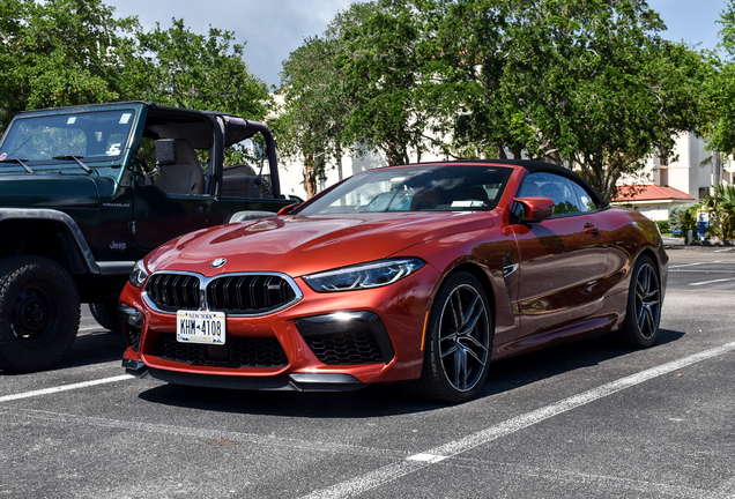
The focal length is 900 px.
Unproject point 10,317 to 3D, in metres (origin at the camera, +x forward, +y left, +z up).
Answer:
(6.12, 2.41, -0.46)

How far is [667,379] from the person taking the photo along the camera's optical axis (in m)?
5.70

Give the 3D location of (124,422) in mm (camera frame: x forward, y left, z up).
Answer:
(4641, 1248, -886)

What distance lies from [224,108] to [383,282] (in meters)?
34.0

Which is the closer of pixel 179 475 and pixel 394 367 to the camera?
pixel 179 475

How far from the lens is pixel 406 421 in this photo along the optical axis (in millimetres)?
4582

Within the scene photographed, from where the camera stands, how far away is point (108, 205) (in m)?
6.99

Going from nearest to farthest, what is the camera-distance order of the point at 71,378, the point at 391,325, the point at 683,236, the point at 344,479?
1. the point at 344,479
2. the point at 391,325
3. the point at 71,378
4. the point at 683,236

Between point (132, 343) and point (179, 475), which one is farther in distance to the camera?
point (132, 343)

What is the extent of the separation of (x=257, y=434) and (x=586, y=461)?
1.54m

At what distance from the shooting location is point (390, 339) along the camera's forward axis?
15.0 ft

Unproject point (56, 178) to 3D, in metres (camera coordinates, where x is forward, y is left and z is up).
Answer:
(6.75, 2.32, 0.53)

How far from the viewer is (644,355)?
6777mm

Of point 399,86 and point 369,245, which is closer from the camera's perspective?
point 369,245

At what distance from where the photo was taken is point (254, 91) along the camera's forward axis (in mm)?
38531

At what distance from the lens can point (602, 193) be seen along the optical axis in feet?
129

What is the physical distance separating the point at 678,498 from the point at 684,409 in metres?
1.63

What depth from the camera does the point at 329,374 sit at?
14.9 ft

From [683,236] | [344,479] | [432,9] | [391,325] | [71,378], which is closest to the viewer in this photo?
[344,479]

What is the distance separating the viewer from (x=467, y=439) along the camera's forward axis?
4.16 m

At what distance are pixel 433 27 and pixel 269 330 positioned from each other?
3047 centimetres

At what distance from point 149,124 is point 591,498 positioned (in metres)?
5.95

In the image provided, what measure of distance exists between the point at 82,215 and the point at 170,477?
11.9ft
